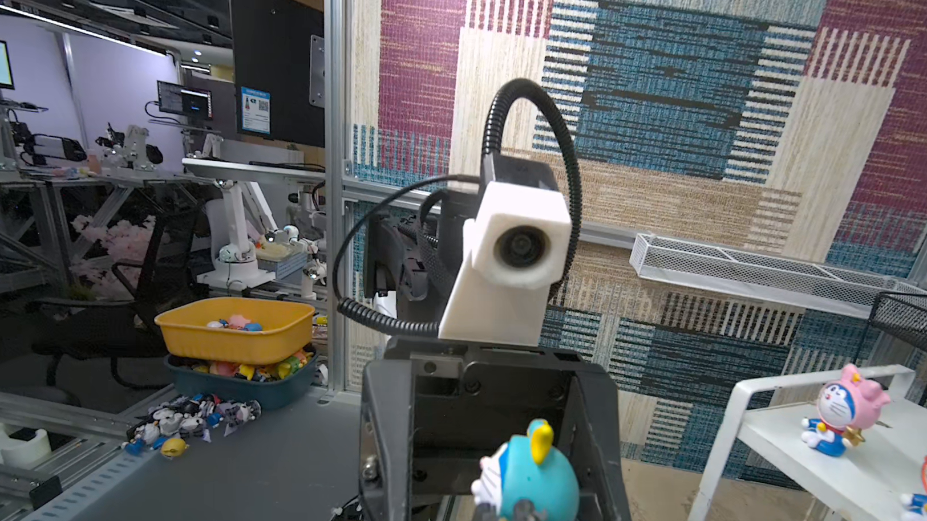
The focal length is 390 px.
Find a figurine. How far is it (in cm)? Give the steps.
Position in the image: (850, 403)
Opposite edges: (817, 449), (866, 379)
Apparent size = √((866 - 817)² + (449 - 379)²) = 85 px
True size ≈ 4.8 cm
Distance = focal length × true size / apparent size = 390 × 4.8 / 85 = 22.0 cm
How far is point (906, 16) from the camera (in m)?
0.556
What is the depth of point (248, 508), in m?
0.536
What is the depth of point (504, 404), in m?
0.188
